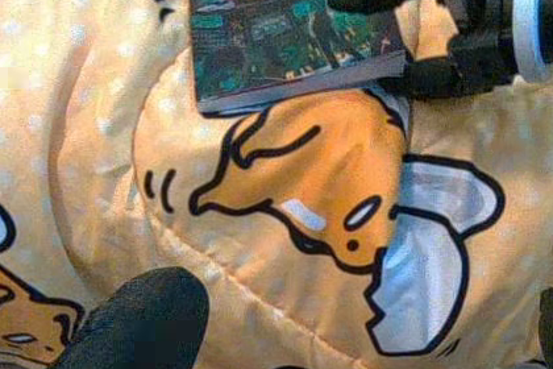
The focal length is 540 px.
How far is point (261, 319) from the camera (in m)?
0.391
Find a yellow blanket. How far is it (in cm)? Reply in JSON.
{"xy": [374, 240], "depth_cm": 32.5}
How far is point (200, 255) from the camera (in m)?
0.376
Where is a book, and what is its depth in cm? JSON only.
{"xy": [269, 42], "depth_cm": 36.2}
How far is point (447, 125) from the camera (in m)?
0.354
